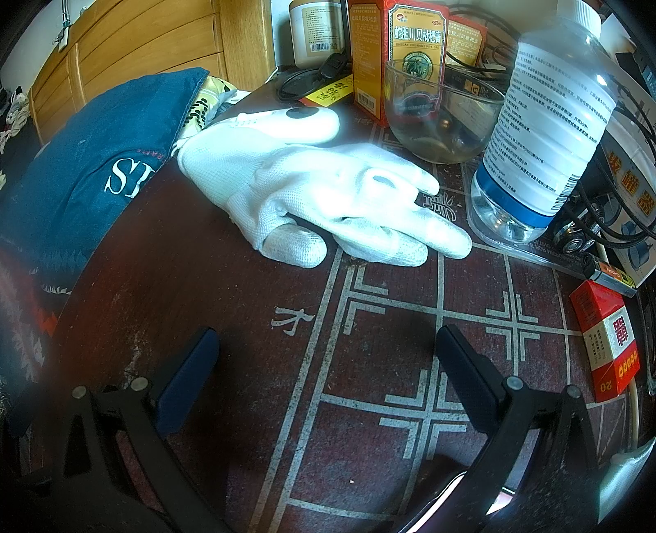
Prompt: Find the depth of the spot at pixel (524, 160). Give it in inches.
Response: 2 inches

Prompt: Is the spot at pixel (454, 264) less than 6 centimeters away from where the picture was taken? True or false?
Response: false

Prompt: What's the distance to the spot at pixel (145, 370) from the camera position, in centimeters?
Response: 6 centimeters

